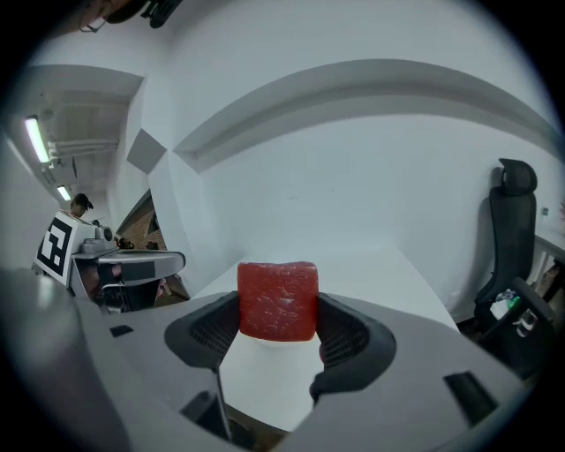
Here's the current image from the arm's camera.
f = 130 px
Query: Which is closer to where the photo was taken from, the point at column 254, row 222 or the point at column 305, row 118? Reply in plain English.
Result: That would be the point at column 305, row 118.
Query: So how far away from us is the point at column 263, row 247 in this picture? No need to be exact. Reply in plain English.
Result: 72cm.
Query: please estimate depth for the point at column 281, row 305
No need to be exact. Reply in plain English.
Result: It's 9cm away.
Query: Is the point at column 185, row 186 farther from the camera than the point at column 214, row 268?
Result: No
Query: How far into the scene is the point at column 226, row 196, counting from the camera? No need to be exact. Reply in plain English.
Result: Roughly 71cm from the viewpoint.
